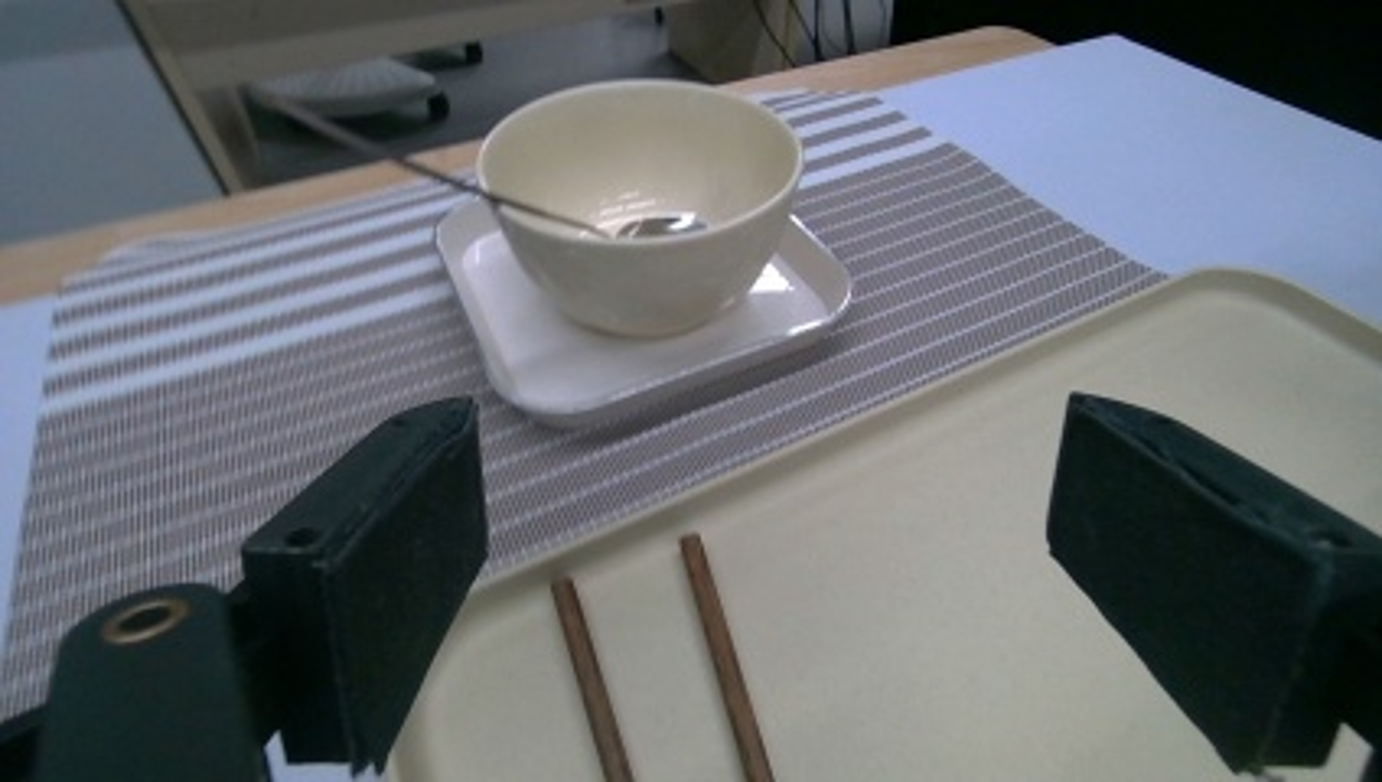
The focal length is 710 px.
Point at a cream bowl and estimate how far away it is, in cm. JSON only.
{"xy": [620, 151], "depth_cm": 31.1}
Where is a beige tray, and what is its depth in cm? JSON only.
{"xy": [943, 669], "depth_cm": 19.6}
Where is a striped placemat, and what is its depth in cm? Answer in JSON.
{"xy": [252, 337], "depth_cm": 29.4}
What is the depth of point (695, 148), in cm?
31.1
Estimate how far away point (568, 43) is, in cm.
206.8
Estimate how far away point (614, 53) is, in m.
2.022
